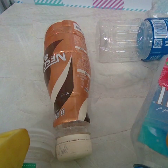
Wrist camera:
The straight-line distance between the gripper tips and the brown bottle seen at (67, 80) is 7 cm.
